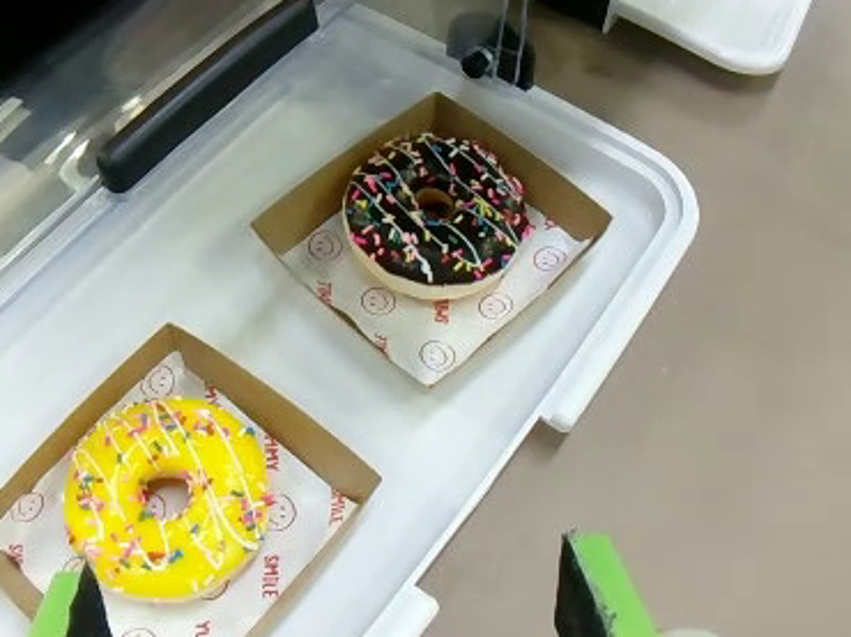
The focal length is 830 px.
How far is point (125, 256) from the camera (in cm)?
45.9
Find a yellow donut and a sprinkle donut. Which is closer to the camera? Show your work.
Yellow donut: at (141, 555), depth ≈ 33.7 cm
Sprinkle donut: at (438, 224), depth ≈ 40.9 cm
Depths: 33.7 < 40.9
Answer: yellow donut
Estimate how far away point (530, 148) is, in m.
0.469
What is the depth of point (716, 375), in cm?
40.1
